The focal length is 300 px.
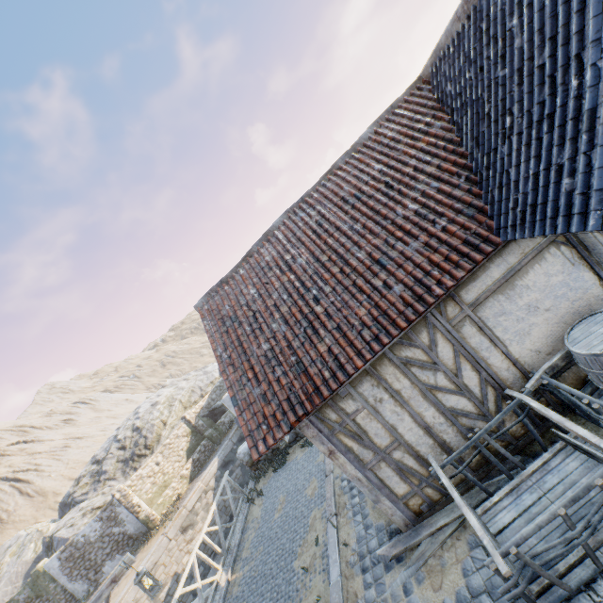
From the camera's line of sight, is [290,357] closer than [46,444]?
Yes

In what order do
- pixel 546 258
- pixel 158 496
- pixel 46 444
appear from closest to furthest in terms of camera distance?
pixel 546 258
pixel 158 496
pixel 46 444

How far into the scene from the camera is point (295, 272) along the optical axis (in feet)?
21.5

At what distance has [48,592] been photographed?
56.7 ft

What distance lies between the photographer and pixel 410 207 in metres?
5.62

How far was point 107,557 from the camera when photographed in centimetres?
1748

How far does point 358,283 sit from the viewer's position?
5.52 m

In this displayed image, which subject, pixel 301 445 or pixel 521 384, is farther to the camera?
pixel 301 445

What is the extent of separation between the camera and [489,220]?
4699mm

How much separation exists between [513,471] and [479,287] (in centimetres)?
300

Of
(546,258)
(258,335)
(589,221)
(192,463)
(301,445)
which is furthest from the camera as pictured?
(192,463)

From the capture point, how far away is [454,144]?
5.71 m

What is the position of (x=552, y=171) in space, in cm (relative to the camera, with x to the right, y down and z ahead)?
(287, -148, 345)

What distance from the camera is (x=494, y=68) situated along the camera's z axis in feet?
14.5

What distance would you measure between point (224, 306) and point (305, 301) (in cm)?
239

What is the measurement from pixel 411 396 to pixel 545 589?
8.39 ft

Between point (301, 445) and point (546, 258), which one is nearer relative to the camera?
point (546, 258)

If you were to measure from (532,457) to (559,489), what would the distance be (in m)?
0.74

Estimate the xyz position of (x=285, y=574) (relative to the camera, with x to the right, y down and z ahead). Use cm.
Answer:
(-38, 632, 698)

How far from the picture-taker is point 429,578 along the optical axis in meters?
4.62

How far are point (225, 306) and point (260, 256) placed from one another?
1.50m

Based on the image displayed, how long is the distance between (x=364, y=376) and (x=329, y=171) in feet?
16.2

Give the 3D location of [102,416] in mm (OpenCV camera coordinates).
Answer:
(-47050, 27251, 71188)
